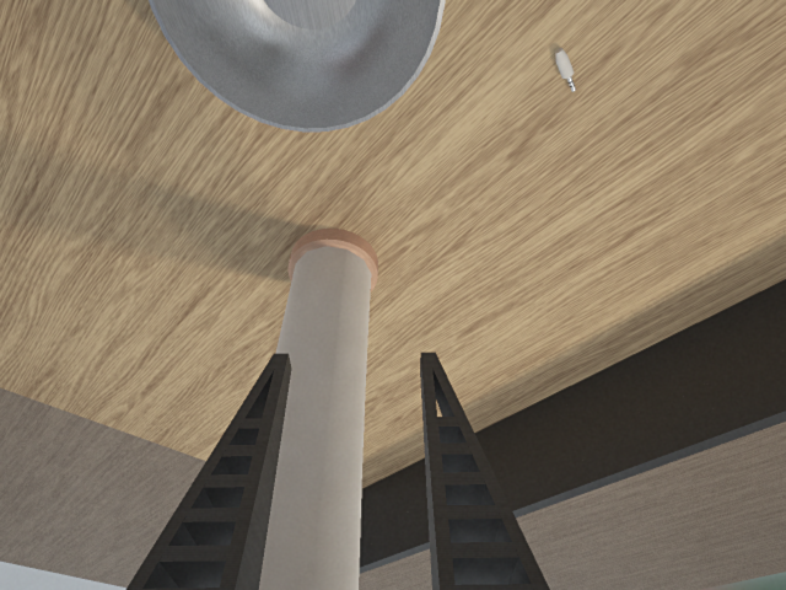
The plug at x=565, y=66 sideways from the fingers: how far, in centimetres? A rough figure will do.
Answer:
That's 14 centimetres right.
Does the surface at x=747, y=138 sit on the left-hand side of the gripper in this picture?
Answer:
No.
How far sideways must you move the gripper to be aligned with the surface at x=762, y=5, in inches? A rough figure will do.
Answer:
For the surface at x=762, y=5: 11 inches right.
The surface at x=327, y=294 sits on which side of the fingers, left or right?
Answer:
The surface at x=327, y=294? left.
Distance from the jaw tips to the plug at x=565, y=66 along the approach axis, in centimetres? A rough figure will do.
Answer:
29 centimetres in the pointing direction.
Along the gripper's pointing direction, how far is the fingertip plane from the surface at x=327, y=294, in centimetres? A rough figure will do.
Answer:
Estimated 23 centimetres.
